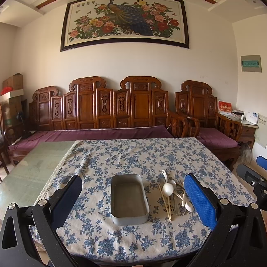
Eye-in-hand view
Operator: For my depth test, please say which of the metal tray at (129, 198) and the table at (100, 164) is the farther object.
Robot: The table is further away.
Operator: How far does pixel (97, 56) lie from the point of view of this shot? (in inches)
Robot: Roughly 55.3 inches.
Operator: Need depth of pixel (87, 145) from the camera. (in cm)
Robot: Its depth is about 87.8 centimetres.
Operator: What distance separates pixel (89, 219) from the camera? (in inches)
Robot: The camera is 13.4 inches from pixel (89, 219).
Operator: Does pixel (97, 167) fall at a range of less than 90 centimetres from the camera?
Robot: Yes.
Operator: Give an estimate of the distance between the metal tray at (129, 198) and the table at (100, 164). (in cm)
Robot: Around 28.2 centimetres, point to point.
